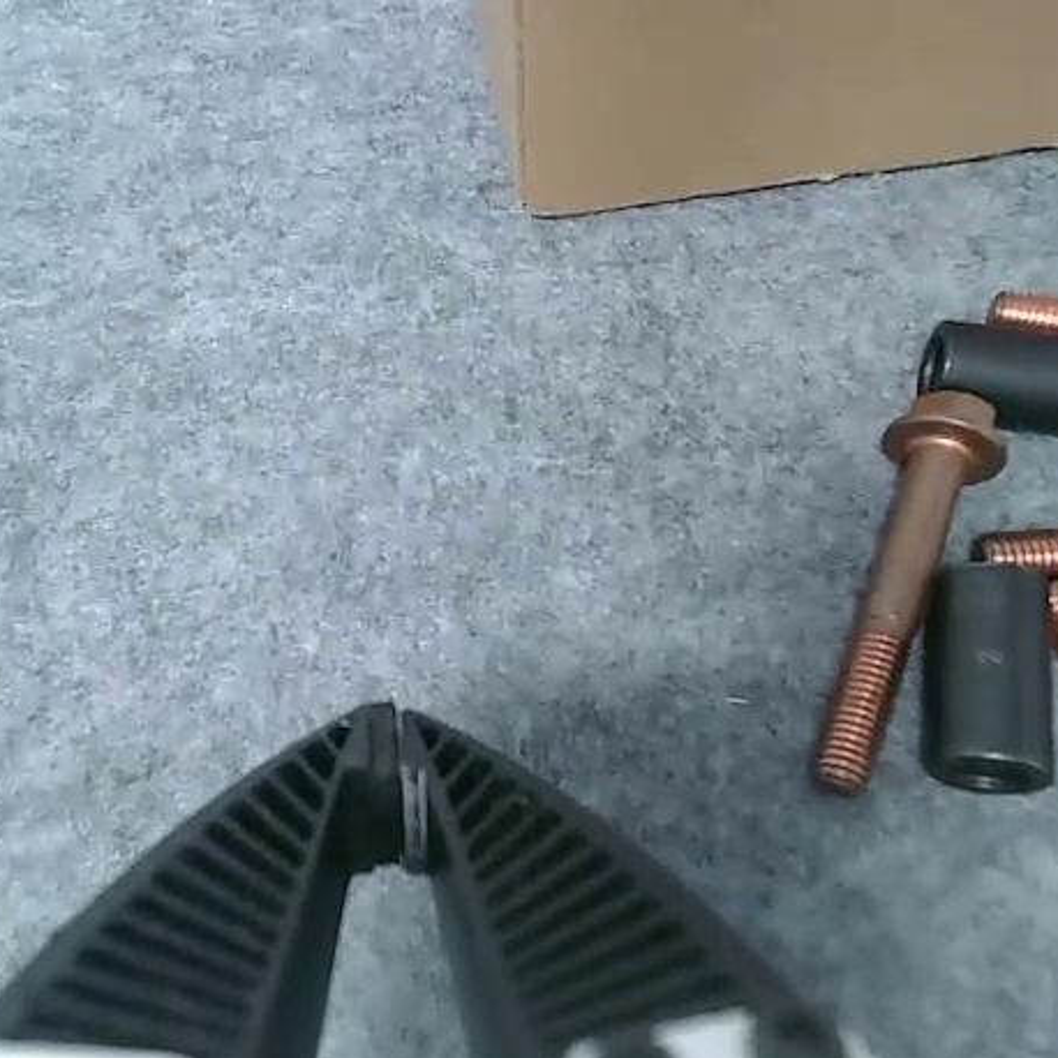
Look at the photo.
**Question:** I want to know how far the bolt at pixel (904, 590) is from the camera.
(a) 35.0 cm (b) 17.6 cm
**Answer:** b

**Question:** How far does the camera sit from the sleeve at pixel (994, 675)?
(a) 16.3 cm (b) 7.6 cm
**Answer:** a

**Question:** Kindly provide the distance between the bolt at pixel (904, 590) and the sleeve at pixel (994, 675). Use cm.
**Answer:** 2.0 cm

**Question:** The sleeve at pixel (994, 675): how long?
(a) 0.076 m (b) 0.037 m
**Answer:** b

